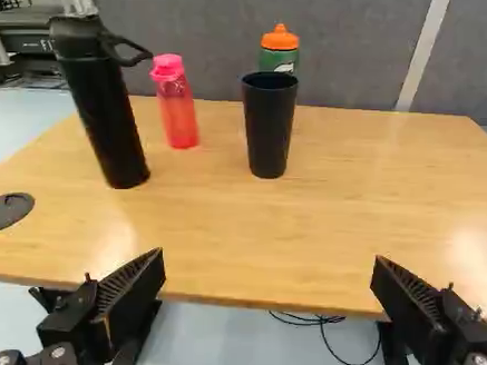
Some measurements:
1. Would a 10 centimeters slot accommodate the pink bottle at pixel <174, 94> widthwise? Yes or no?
Yes
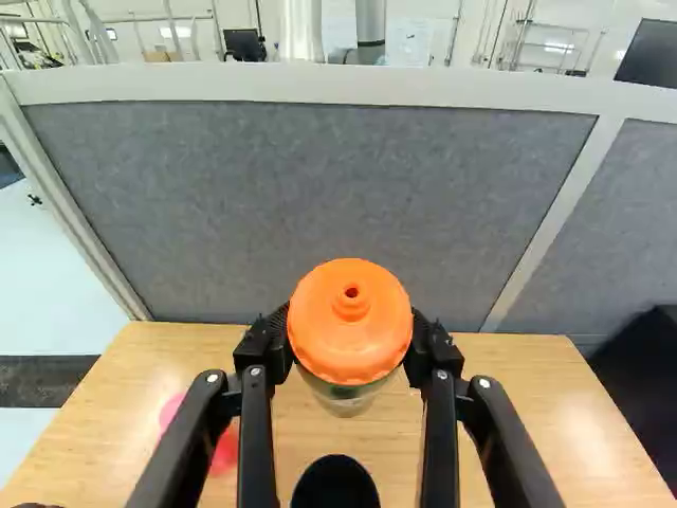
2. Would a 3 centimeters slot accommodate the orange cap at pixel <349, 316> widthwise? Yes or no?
No
